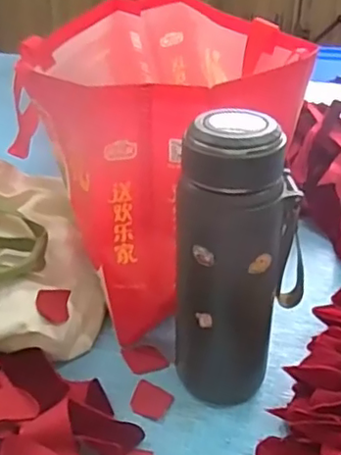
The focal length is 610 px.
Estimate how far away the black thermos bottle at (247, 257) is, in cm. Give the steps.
Edges: (240, 108), (240, 403)
Physical size ≈ 24.2 cm
Size in pixels = 403 − 108 = 295 px
Distance = focal length × physical size / size in pixels = 610 × 24.2 / 295 = 50.0 cm
